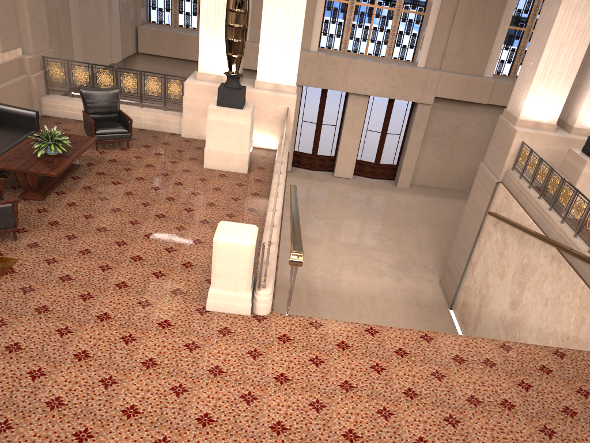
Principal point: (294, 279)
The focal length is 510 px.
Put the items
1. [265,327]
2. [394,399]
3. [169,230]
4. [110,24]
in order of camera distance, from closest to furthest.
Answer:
1. [394,399]
2. [265,327]
3. [169,230]
4. [110,24]

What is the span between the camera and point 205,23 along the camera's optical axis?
27.7ft

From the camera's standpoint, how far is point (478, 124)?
1614 centimetres

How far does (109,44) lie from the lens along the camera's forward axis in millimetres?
12964

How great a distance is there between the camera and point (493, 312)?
909 centimetres

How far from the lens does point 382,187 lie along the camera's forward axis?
1661cm

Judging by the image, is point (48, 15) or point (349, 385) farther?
point (48, 15)

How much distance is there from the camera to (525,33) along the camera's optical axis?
15.0m

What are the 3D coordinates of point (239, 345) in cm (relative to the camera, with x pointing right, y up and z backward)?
(-51, -61, -466)

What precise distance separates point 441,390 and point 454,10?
13.3 meters

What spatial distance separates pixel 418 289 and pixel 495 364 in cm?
676

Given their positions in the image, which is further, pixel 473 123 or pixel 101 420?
pixel 473 123

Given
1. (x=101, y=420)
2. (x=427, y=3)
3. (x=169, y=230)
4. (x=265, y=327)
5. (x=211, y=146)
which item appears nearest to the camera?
(x=101, y=420)

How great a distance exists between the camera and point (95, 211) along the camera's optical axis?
643 cm

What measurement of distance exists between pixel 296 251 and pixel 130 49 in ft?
40.4

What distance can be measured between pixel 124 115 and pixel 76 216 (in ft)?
9.09

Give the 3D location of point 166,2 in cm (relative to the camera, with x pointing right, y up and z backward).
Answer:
(-374, 807, -1480)

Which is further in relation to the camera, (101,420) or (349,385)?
(349,385)

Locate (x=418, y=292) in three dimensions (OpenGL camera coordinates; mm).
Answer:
(2781, -291, -11476)

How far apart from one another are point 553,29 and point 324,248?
6.45 m

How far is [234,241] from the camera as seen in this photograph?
4.65 m

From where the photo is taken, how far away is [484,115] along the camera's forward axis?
1599cm

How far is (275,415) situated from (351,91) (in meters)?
13.0
